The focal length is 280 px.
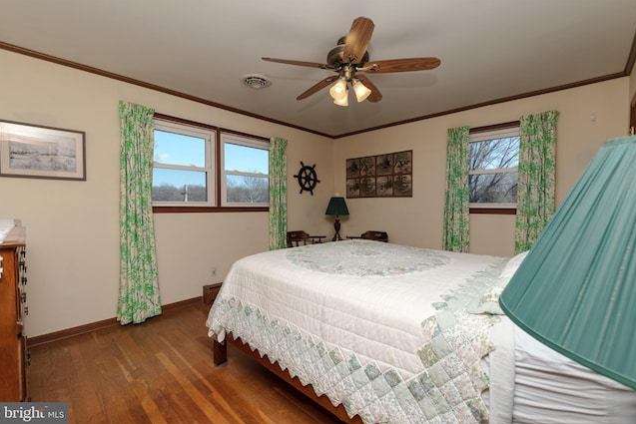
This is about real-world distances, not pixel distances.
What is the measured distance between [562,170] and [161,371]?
167 inches

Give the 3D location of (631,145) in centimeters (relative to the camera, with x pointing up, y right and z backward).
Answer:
(8, 38, -34)

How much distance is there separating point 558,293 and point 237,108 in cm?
390

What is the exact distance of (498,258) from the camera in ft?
7.13

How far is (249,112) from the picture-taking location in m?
3.84

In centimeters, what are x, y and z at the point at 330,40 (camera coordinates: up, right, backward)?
(134, 10, -219)

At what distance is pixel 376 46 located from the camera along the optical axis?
2.26m

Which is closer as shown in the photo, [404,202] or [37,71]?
[37,71]

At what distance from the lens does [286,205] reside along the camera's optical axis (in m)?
4.30

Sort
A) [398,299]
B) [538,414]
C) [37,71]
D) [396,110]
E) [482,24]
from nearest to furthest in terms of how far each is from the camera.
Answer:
[538,414], [398,299], [482,24], [37,71], [396,110]

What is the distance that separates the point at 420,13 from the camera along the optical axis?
1903 millimetres

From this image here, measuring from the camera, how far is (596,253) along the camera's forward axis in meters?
0.34

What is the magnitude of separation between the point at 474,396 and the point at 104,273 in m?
3.17

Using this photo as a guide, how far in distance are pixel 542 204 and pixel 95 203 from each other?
4.59 meters

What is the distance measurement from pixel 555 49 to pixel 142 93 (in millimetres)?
3867

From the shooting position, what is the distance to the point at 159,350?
2.34 metres

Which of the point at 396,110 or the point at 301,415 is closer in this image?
the point at 301,415

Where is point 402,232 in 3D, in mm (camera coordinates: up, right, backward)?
(-322, 1299, -4282)

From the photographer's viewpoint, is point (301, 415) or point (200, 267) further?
point (200, 267)

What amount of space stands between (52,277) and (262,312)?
82.4 inches

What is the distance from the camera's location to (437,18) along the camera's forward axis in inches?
76.8

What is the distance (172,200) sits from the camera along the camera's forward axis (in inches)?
128

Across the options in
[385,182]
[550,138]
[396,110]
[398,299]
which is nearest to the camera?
[398,299]
